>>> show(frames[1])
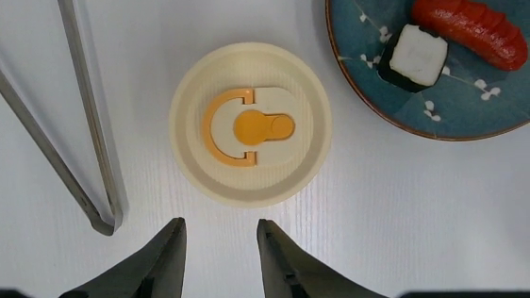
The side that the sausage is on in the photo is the right.
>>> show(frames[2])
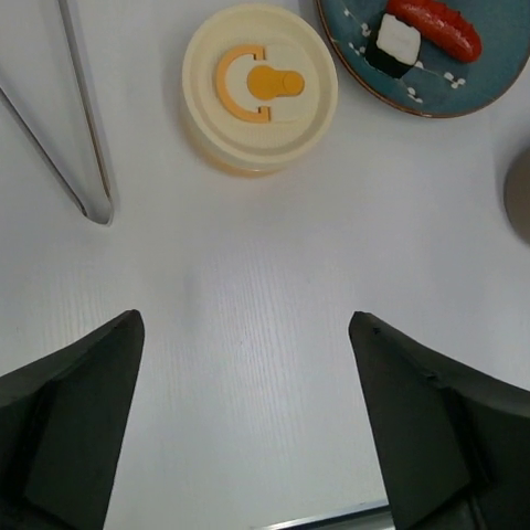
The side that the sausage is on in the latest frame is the right.
